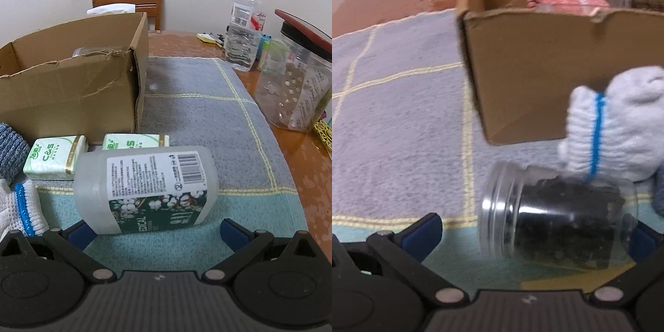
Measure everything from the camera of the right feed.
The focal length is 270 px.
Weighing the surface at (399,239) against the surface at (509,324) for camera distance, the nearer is the surface at (509,324).
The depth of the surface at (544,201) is 122 mm.
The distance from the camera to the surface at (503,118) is 172 mm.
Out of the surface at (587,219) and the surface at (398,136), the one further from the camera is the surface at (398,136).
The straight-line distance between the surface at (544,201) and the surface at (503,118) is 71 mm.
